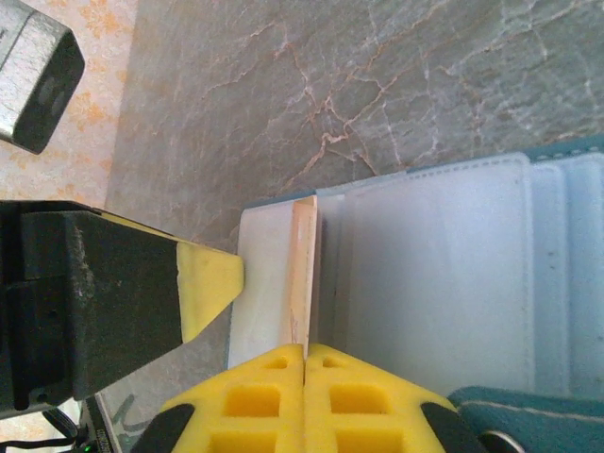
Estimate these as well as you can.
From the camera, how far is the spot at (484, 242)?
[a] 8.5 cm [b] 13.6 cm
[a] 8.5 cm
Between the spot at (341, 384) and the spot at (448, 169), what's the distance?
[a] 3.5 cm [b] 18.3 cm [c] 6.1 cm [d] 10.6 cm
[c] 6.1 cm
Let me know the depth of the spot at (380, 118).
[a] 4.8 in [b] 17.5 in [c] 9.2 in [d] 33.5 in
[a] 4.8 in
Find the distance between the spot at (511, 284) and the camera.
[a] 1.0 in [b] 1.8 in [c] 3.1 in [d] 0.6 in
[c] 3.1 in
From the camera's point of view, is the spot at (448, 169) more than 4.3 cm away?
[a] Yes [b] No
[a] Yes
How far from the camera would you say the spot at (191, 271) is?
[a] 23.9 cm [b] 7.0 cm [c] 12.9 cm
[c] 12.9 cm
